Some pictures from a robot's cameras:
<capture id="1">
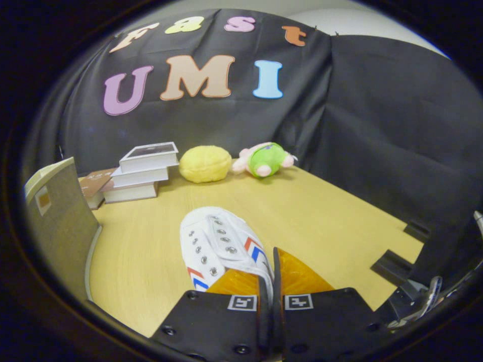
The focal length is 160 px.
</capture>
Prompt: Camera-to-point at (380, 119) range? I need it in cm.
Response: About 61.9 cm.

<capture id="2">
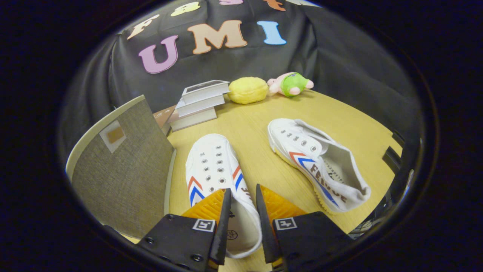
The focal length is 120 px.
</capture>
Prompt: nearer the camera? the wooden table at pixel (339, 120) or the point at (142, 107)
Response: The point at (142, 107).

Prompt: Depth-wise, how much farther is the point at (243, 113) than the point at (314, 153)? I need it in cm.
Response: About 27.5 cm.

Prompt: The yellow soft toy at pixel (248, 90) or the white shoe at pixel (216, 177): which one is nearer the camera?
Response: The white shoe.

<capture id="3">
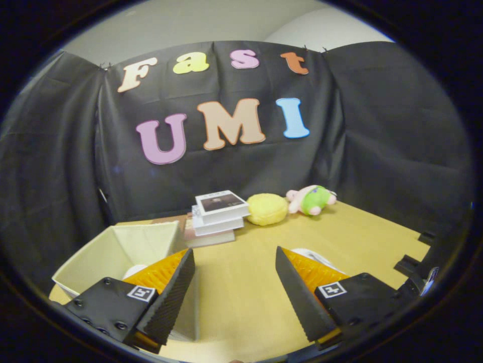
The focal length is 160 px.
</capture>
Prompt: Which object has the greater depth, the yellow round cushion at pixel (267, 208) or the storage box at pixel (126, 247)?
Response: The yellow round cushion.

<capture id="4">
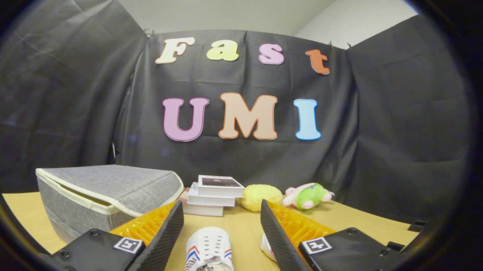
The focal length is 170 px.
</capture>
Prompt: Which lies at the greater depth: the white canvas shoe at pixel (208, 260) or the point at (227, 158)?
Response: The point at (227, 158).

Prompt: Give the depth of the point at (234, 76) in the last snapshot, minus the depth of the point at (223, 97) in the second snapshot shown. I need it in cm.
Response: 73.2 cm.

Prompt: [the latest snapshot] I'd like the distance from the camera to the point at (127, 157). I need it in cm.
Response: About 91.7 cm.

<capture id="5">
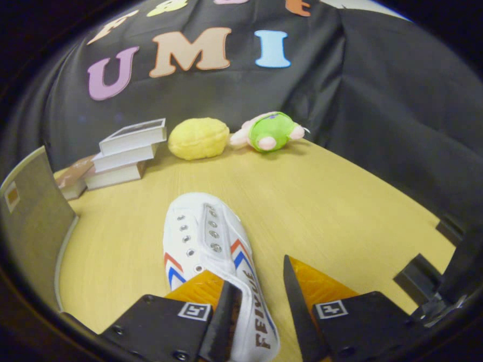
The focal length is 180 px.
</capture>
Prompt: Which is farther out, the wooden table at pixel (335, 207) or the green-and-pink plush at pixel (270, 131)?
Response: The green-and-pink plush.

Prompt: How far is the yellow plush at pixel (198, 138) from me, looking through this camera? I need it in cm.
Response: About 42.7 cm.

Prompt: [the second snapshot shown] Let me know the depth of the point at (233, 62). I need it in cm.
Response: About 68.8 cm.

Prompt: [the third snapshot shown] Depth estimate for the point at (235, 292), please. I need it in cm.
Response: About 28.5 cm.

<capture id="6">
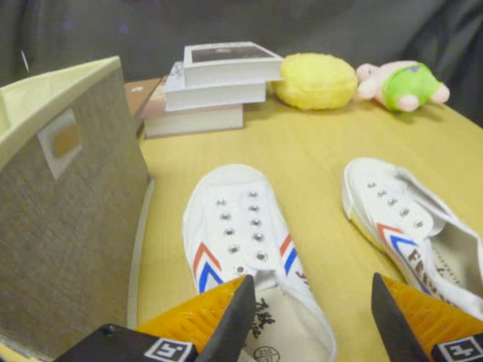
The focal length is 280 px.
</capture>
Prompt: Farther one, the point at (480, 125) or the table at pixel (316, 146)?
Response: The point at (480, 125).

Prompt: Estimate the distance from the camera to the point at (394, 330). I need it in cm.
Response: About 8.6 cm.

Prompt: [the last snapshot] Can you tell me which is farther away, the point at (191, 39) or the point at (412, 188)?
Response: The point at (191, 39).

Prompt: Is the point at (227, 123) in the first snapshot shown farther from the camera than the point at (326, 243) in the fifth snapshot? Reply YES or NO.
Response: YES.

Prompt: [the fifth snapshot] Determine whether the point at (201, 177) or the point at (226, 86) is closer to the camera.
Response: The point at (201, 177).

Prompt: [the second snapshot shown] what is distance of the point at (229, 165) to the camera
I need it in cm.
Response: About 16.3 cm.

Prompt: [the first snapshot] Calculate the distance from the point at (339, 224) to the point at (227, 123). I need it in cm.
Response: About 80.5 cm.

